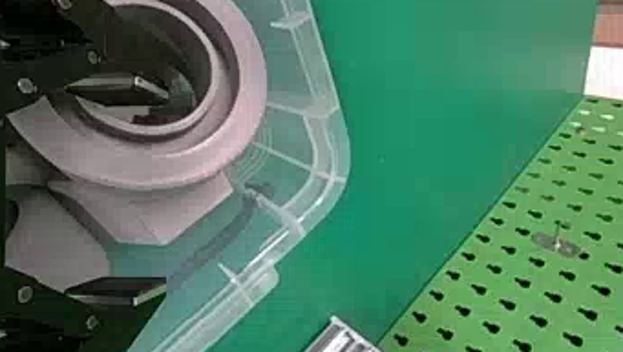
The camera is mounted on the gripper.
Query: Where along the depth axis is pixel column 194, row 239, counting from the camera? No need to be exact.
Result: 23 cm
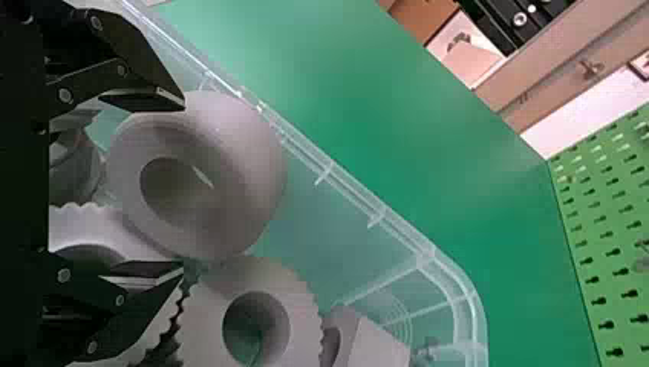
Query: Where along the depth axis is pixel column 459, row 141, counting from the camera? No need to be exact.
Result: 75 cm
